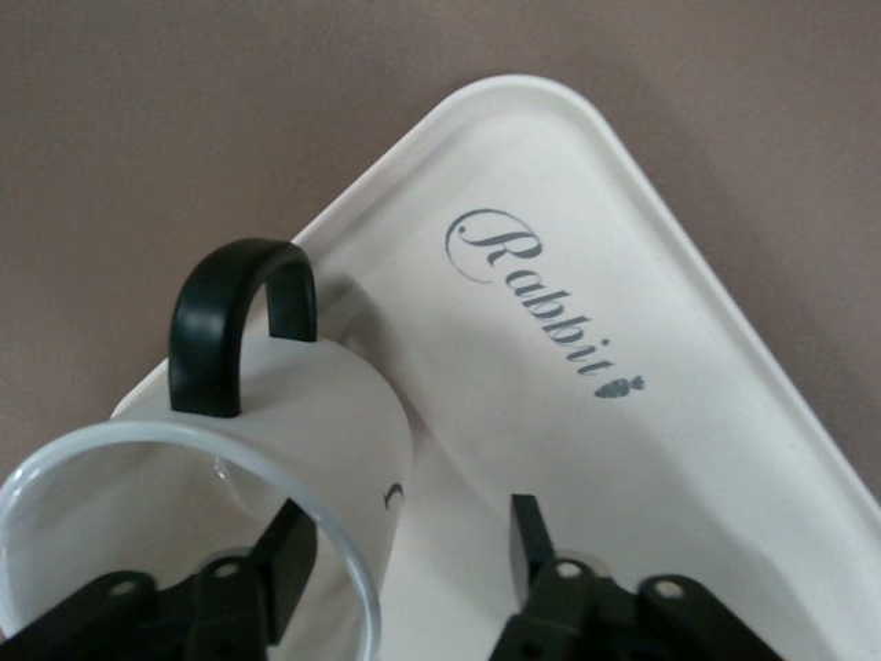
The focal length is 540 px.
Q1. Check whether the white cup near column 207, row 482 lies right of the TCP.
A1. no

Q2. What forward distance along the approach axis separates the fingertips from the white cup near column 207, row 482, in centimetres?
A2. 2.8cm along the approach axis.

